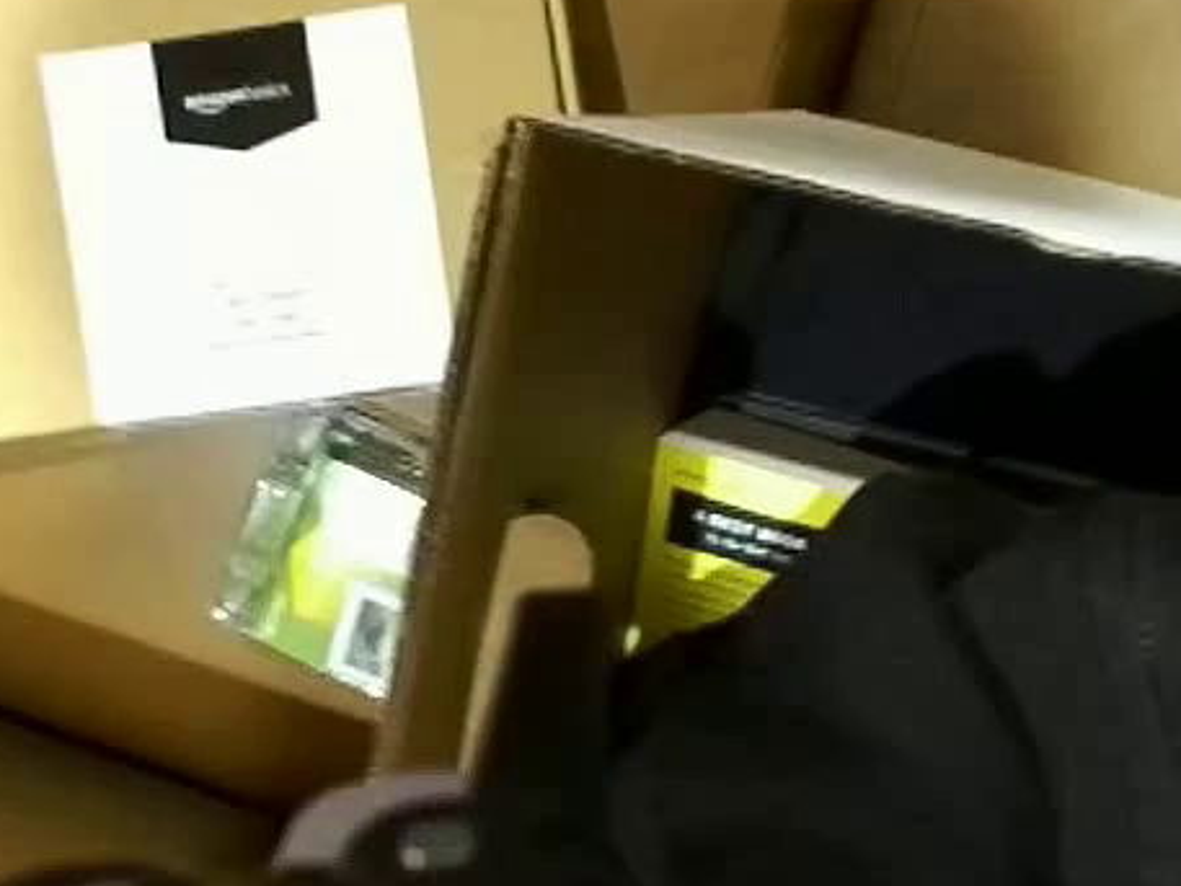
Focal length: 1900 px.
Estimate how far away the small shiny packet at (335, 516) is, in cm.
69.5
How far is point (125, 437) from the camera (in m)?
0.737
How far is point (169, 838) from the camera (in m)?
0.722
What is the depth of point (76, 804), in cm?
72.0
